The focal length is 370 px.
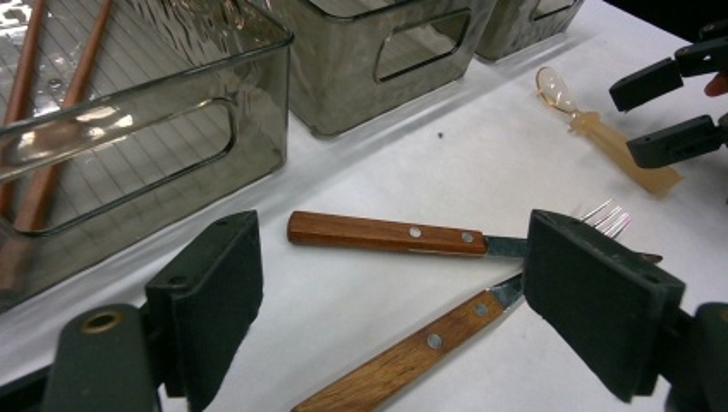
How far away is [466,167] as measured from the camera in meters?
0.237

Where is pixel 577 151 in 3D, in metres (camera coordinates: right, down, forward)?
(0.154, -0.039, 0.267)

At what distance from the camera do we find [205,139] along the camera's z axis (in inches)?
8.27

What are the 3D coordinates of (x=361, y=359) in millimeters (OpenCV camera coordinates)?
(-1, 64, 155)

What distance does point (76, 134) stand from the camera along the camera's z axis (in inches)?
4.50

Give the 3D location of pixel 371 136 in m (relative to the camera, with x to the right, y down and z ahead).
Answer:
(0.005, -0.045, 0.239)

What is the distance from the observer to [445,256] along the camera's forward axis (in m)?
0.193

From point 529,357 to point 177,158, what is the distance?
0.201 metres

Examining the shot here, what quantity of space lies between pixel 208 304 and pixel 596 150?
0.293 metres

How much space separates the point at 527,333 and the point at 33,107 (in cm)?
28.5

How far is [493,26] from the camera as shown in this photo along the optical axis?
0.985 ft

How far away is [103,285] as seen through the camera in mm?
154

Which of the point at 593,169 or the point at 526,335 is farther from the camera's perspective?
the point at 593,169

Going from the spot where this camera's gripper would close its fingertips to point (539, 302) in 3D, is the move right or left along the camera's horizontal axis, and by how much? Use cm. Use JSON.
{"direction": "right", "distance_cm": 3.4}

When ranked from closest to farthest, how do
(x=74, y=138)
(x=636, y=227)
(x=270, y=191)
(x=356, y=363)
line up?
(x=74, y=138) < (x=356, y=363) < (x=270, y=191) < (x=636, y=227)

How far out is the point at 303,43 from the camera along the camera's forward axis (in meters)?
0.193

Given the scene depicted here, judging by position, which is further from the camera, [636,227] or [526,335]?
[636,227]

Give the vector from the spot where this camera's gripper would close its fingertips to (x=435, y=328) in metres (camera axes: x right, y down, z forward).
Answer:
(0.020, 0.044, 0.043)

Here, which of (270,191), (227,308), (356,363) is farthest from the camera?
(270,191)

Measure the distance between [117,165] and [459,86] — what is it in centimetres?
23.7

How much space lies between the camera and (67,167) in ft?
0.603

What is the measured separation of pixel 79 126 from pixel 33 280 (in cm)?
6.9

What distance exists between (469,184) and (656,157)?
0.117m

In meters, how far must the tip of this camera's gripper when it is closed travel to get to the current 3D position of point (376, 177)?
0.107

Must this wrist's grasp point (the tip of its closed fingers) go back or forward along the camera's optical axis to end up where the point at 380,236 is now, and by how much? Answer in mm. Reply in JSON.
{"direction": "forward", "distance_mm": 68}

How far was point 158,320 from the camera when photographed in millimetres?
63

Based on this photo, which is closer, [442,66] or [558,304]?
[558,304]
